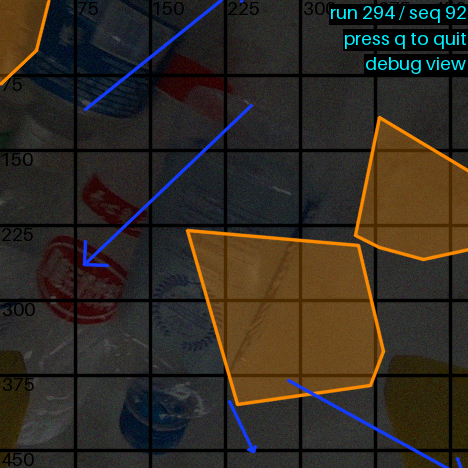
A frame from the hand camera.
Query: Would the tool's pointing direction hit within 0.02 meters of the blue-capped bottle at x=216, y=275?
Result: yes
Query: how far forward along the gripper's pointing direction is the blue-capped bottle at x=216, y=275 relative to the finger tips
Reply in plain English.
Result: Estimated 0.054 meters.
